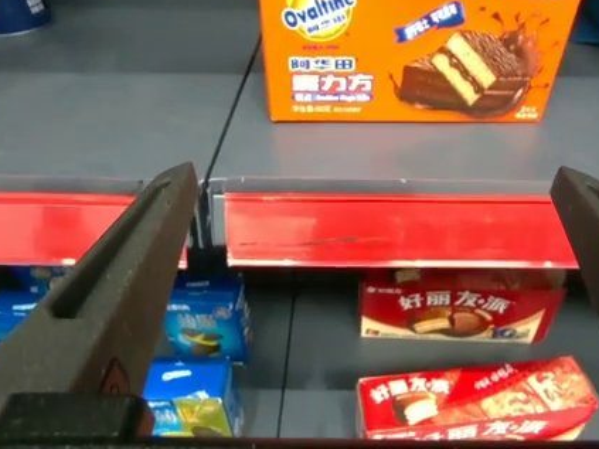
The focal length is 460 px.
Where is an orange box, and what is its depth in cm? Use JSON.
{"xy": [418, 26], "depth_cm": 26.9}
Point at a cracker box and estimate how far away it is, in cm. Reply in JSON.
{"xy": [521, 400], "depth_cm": 48.3}
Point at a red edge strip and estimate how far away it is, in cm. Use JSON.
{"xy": [292, 230], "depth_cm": 26.3}
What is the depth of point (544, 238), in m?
0.263
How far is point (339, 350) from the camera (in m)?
0.635
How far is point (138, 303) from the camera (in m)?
0.085
